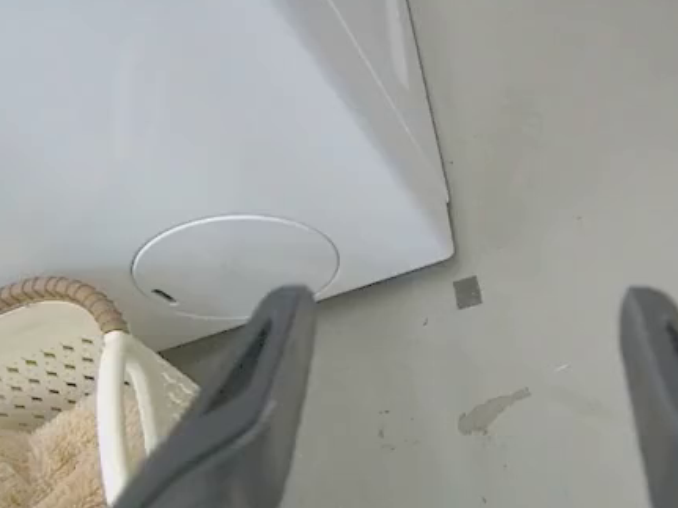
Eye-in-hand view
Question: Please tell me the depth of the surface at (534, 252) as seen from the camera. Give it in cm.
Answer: 47.7 cm

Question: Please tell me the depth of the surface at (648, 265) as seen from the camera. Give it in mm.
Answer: 439 mm

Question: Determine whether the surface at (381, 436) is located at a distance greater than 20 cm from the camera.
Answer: yes

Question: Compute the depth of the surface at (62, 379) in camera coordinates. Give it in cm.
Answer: 48.2 cm

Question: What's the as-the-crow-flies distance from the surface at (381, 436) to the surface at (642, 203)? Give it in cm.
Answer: 21.5 cm

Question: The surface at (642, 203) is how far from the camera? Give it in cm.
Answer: 45.9 cm

